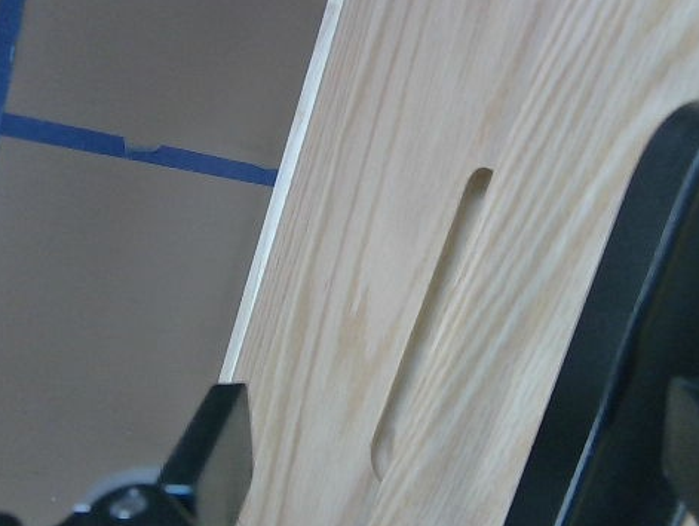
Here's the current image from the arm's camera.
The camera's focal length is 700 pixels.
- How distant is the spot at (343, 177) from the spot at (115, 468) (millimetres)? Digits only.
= 213
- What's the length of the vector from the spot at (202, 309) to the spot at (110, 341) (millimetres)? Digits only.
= 47
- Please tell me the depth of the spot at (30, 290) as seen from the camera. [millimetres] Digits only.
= 334
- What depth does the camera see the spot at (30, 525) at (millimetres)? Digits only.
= 386
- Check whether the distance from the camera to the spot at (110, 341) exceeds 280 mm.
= yes
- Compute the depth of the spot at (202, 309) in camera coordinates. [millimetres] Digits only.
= 380
